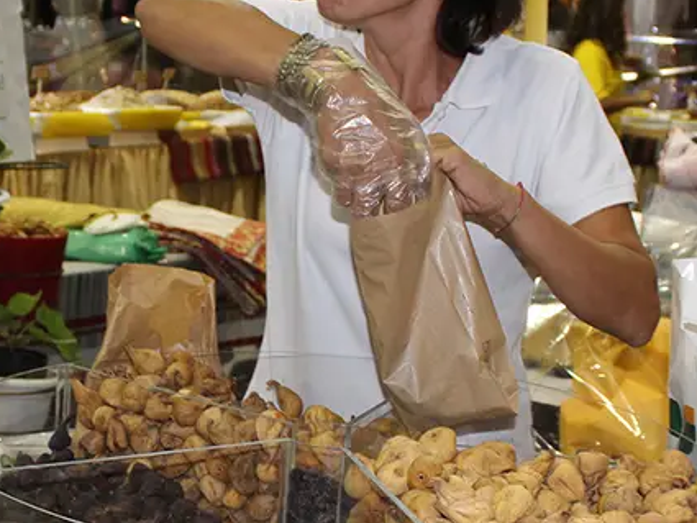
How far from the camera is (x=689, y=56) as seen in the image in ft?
25.4

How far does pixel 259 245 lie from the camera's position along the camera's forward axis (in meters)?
3.87

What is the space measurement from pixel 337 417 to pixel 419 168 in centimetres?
30

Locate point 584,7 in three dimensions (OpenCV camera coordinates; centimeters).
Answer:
(118, -129, 764)

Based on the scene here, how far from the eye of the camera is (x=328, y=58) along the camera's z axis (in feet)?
5.48

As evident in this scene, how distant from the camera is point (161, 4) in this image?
6.64ft

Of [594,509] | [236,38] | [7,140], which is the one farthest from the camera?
[7,140]

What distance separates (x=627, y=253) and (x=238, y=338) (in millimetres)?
1740

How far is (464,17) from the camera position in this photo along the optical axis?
6.93 ft

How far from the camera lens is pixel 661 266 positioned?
3323 millimetres

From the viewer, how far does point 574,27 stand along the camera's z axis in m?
7.80

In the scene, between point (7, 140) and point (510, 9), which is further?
point (7, 140)

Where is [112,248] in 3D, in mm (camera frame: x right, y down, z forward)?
(-627, -36, 3793)

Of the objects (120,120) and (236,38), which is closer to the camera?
(236,38)

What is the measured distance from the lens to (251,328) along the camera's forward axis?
3.60 metres

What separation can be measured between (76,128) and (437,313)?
4.01 metres

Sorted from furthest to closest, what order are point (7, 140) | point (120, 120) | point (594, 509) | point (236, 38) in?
point (120, 120) > point (7, 140) > point (236, 38) > point (594, 509)

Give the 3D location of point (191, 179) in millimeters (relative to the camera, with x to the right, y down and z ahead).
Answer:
(-656, -341, 5983)

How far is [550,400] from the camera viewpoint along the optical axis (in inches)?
102

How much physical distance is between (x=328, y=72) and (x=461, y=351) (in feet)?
1.14

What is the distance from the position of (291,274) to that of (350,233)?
0.48 metres

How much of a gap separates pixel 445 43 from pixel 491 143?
0.16 metres
